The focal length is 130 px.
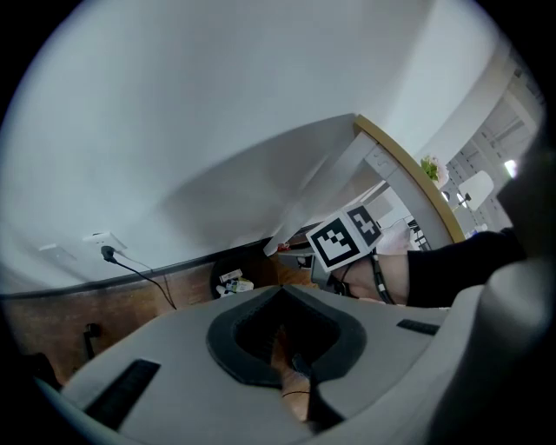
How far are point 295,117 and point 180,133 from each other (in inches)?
7.40

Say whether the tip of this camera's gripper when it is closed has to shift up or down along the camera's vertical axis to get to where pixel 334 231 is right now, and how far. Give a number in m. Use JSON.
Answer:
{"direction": "up", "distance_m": 0.038}

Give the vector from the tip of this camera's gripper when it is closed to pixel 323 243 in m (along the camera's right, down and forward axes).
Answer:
(0.051, -0.021, 0.056)

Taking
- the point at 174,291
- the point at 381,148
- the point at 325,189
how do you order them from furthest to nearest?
the point at 174,291 > the point at 325,189 > the point at 381,148

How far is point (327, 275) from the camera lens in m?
0.183

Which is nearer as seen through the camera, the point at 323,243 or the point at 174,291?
the point at 323,243

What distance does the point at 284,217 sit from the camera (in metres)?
0.569

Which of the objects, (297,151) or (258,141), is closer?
(258,141)

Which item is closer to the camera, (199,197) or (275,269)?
(199,197)

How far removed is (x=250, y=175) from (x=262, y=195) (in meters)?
0.094

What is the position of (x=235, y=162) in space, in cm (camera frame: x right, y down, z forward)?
(-8.1, -10.8, 22.6)

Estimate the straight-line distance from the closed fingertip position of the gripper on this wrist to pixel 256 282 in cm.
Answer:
61.1

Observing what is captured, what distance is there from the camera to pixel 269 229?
60.2 centimetres

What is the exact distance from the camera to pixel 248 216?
420 mm

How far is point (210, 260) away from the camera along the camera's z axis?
1.872ft

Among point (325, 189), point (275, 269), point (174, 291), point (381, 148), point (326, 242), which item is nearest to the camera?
point (326, 242)

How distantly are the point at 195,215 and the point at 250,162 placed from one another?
19.0cm

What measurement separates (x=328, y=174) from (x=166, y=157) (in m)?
0.363

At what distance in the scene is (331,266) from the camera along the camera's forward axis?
15.8 centimetres

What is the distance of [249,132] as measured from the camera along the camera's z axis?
0.188 m

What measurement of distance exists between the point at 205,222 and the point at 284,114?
32.0cm

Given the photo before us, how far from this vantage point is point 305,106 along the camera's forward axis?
182 millimetres

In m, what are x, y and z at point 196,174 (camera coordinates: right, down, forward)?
(-0.147, -0.081, 0.204)

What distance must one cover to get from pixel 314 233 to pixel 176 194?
10.14 inches

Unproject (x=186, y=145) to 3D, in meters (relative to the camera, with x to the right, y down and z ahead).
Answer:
(-0.137, -0.110, 0.154)

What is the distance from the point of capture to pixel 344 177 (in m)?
0.305

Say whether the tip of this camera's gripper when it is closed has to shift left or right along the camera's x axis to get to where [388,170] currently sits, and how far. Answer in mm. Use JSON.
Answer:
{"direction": "right", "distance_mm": 221}
